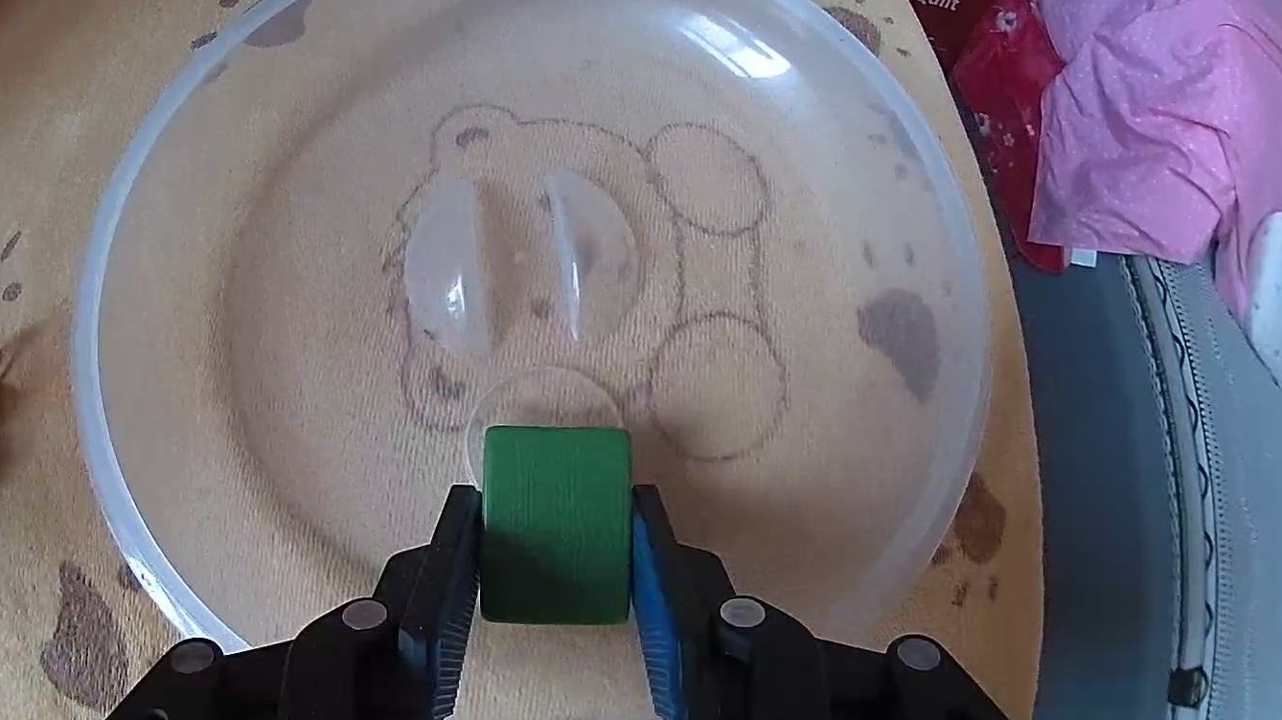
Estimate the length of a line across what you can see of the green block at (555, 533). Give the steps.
True size ≈ 3.9 cm
Endpoints: (554, 624), (558, 427)
Size in the image = √((558 - 554)² + (624 - 427)²) = 197 px
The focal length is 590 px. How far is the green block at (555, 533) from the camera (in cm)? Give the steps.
Distance = focal length × true size / size in the image = 590 × 3.9 / 197 = 11.7 cm
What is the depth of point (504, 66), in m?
0.177
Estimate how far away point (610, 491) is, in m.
0.112
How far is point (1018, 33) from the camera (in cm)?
79.6
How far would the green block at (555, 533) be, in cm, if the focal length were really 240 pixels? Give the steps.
Distance = focal length × true size / size in the image = 240 × 3.9 / 197 = 4.8 cm
